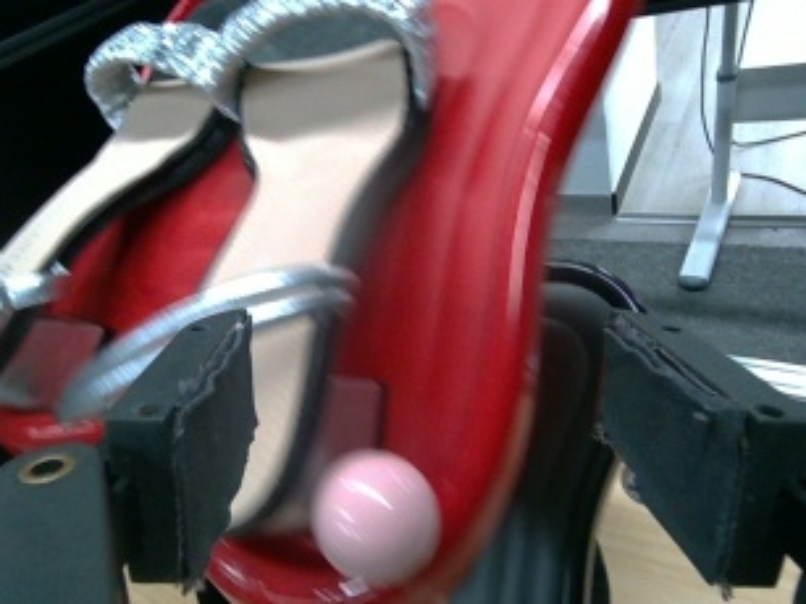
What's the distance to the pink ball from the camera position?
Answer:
14.0 centimetres
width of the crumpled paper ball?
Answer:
There isn't a crumpled paper ball in this view.
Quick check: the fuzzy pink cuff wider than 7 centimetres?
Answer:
I don't see any fuzzy pink cuff in this image.
